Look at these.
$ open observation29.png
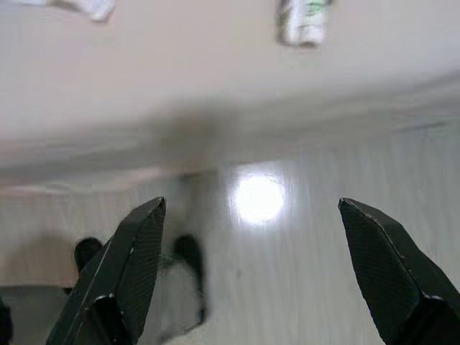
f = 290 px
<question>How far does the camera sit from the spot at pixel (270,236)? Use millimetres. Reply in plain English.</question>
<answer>The distance between the lens and the spot at pixel (270,236) is 635 millimeters.</answer>
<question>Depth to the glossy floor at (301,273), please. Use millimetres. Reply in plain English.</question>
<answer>The scene depth at the glossy floor at (301,273) is 632 millimeters.</answer>
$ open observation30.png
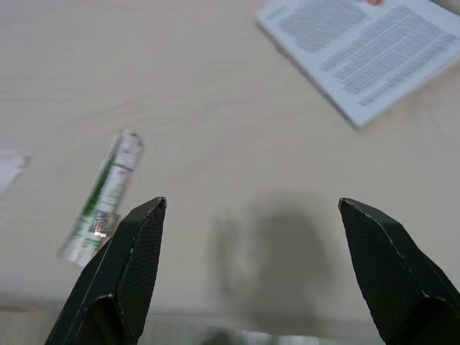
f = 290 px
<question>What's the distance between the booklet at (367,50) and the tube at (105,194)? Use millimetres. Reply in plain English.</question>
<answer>The segment joining the booklet at (367,50) and the tube at (105,194) has a length of 310 millimeters.</answer>
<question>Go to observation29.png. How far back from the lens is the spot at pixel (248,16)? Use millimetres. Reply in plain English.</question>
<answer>Seen from the camera, the spot at pixel (248,16) lies at a depth of 228 millimeters.</answer>
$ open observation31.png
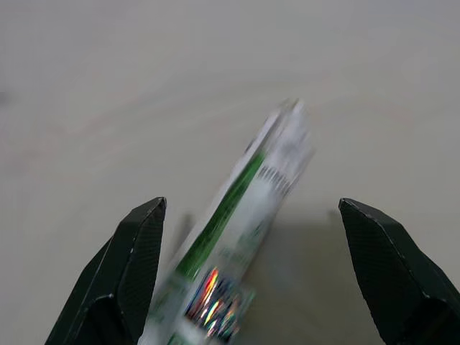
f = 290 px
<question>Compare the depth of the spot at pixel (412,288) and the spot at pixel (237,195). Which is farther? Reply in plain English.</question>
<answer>Ranking the spot at pixel (412,288) and the spot at pixel (237,195) by depth, the farther comes out as the spot at pixel (237,195).</answer>
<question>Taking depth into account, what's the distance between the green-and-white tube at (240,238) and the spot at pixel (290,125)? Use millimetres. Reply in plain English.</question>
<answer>The Euclidean distance from the green-and-white tube at (240,238) to the spot at pixel (290,125) measures 61 millimeters.</answer>
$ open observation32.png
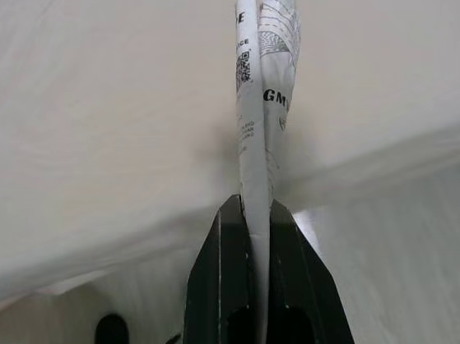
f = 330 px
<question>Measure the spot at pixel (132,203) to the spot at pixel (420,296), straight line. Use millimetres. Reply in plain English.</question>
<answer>Straight-line distance, the spot at pixel (132,203) to the spot at pixel (420,296): 590 millimeters.</answer>
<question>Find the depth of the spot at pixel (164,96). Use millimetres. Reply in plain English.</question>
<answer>The camera is separated from the spot at pixel (164,96) by 257 millimeters.</answer>
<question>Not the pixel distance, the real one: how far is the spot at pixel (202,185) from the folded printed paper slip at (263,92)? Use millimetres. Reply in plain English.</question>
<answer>The distance from the spot at pixel (202,185) to the folded printed paper slip at (263,92) is 156 millimeters.</answer>
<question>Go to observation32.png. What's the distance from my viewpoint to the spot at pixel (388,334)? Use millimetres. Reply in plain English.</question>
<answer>The distance from the camera to the spot at pixel (388,334) is 626 millimeters.</answer>
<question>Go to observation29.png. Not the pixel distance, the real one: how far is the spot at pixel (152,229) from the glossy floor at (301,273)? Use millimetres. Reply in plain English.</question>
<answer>The direct distance between the spot at pixel (152,229) and the glossy floor at (301,273) works out to 605 millimeters.</answer>
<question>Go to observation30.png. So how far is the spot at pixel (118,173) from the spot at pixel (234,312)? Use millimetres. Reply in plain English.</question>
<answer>The 3D distance between the spot at pixel (118,173) and the spot at pixel (234,312) comes to 180 millimeters.</answer>
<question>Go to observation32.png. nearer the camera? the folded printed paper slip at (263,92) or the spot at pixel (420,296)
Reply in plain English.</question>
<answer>Between the folded printed paper slip at (263,92) and the spot at pixel (420,296), the one that comes first in depth is the folded printed paper slip at (263,92).</answer>
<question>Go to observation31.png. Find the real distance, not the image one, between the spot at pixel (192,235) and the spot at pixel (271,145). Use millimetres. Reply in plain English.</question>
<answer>The spot at pixel (192,235) and the spot at pixel (271,145) sit about 57 millimeters from each other.</answer>
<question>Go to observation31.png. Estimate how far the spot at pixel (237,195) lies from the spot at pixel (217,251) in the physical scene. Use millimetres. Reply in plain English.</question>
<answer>A string stretched from the spot at pixel (217,251) to the spot at pixel (237,195) would measure 26 millimeters.</answer>
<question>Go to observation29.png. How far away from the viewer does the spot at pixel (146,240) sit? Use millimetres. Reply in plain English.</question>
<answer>From the lens, the spot at pixel (146,240) is about 90 millimeters away.</answer>
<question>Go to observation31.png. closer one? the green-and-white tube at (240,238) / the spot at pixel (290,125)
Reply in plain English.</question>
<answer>Of the two, the green-and-white tube at (240,238) and the spot at pixel (290,125), the one nearest the camera is the green-and-white tube at (240,238).</answer>
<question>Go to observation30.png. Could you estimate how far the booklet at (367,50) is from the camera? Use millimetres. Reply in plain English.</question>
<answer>The booklet at (367,50) appears at a camera distance of 299 millimeters.</answer>
